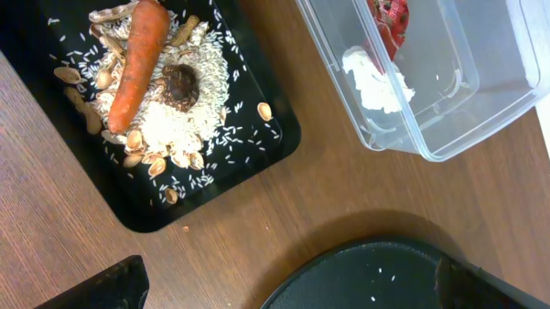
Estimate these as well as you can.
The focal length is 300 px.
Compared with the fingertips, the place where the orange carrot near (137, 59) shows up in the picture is higher.
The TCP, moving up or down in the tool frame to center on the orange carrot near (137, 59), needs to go 4.1 cm up.
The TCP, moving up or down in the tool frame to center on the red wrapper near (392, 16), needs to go 7.6 cm up.
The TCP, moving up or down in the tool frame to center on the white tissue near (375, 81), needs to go 1.0 cm up.
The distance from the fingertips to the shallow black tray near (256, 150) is 23.8 cm.
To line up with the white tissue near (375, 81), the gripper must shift right.
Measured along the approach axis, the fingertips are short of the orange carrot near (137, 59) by 20.4 cm.
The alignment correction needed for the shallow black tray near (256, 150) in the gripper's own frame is 4.0 cm to the left and 5.6 cm down.
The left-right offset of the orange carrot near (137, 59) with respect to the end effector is 13.8 cm to the left.
